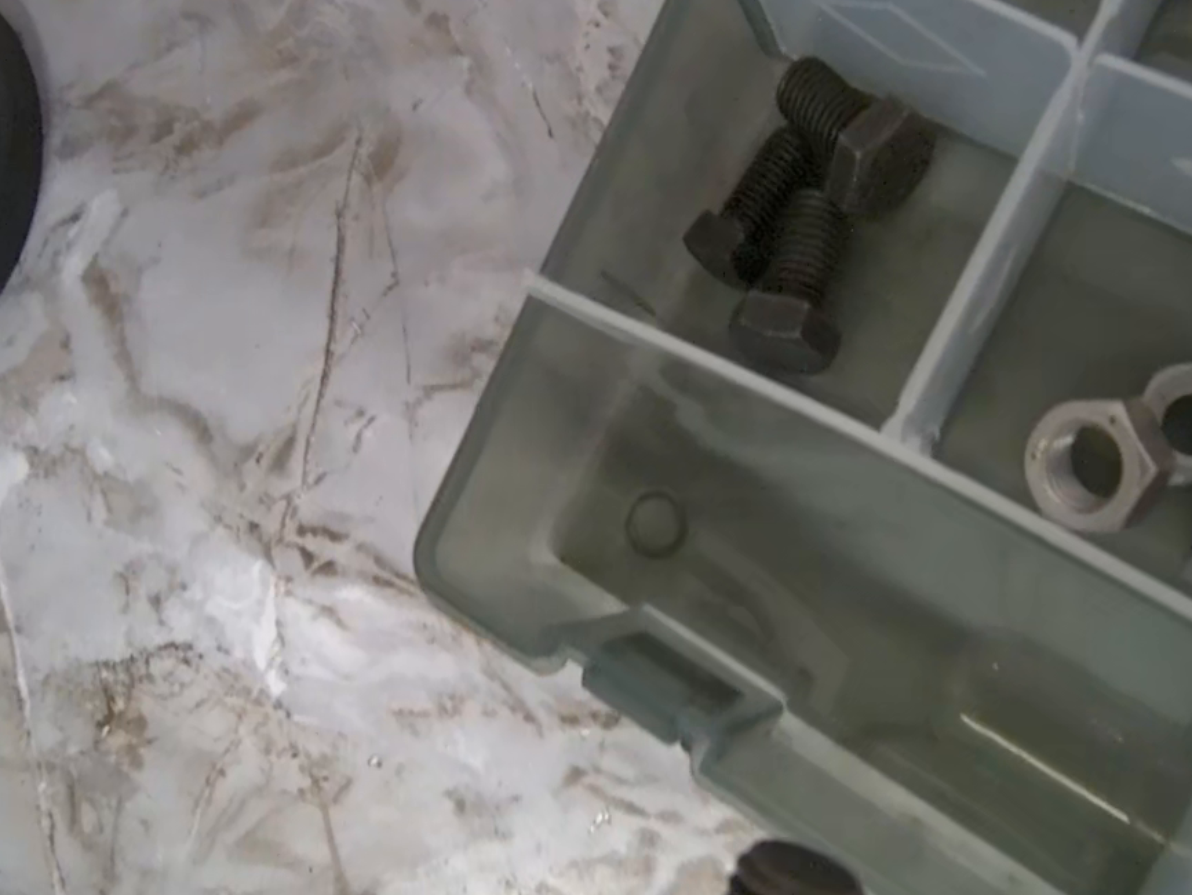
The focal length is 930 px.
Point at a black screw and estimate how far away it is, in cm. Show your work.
Position in the image: (728, 237)
Edge pixels: (707, 269), (812, 150)
Apparent span = √((812 − 707)² + (269 − 150)²) = 159 px
Real span ≈ 3.4 cm
Distance from the camera = focal length × real span ÷ apparent span = 930 × 3.4 ÷ 159 = 19.9 cm
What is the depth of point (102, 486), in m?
0.272
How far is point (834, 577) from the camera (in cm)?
20.6
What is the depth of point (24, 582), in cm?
28.0
